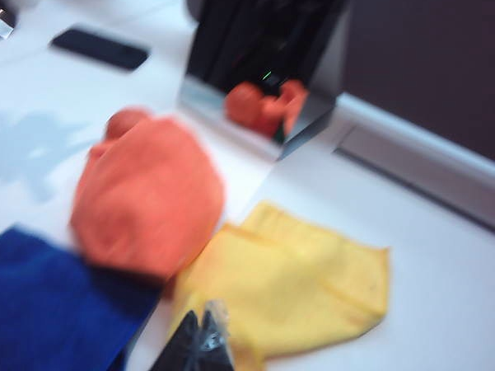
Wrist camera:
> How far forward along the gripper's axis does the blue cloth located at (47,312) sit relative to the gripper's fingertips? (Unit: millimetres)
147 millimetres
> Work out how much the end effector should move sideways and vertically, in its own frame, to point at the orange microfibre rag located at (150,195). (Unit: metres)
left 0.079 metres, down 0.127 metres
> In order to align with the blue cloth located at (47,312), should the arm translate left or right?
left
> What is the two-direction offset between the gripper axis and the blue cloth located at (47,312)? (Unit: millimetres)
left 157 millimetres, down 191 millimetres
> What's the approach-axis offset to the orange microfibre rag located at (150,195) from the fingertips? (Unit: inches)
9.2 inches
